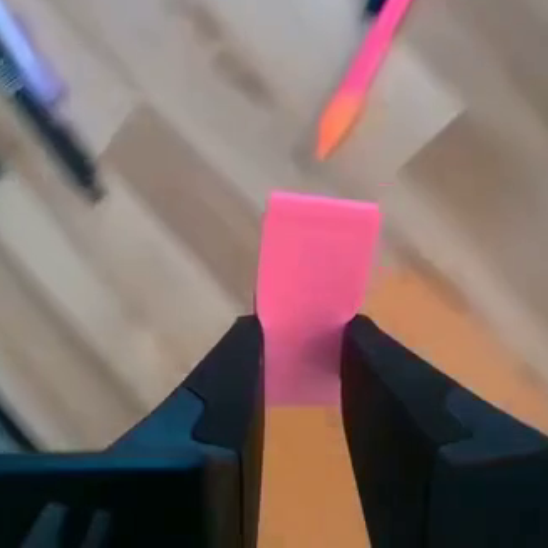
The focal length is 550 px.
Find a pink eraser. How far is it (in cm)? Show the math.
Position in the image: (320, 230)
Edge pixels: (256, 295), (359, 308)
Size in pixels = √((359 − 256)² + (308 − 295)²) = 104 px
True size ≈ 2.0 cm
Distance = focal length × true size ÷ size in pixels = 550 × 2.0 ÷ 104 = 10.6 cm
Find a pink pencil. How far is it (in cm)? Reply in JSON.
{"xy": [347, 103], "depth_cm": 20.8}
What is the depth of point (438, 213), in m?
0.212
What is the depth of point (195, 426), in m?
0.064
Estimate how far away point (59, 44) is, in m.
0.257
